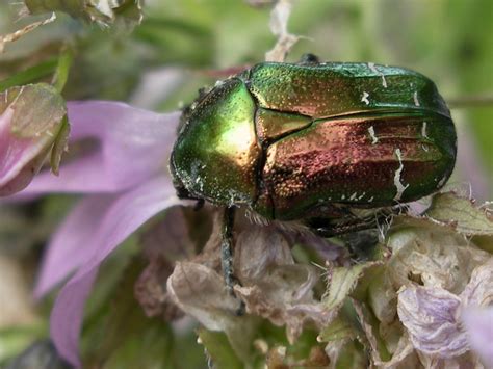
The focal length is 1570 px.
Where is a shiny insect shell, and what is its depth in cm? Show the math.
Pixel: (315, 139)
Edges: (174, 150), (455, 131)
Span in the image = √((455 - 174)² + (150 - 131)²) = 282 px
Actual span ≈ 1.8 cm
Depth = focal length · actual span / span in the image = 1570 · 1.8 / 282 = 10.0 cm
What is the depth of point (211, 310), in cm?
10.1
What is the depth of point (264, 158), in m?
0.099
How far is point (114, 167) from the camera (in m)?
0.111
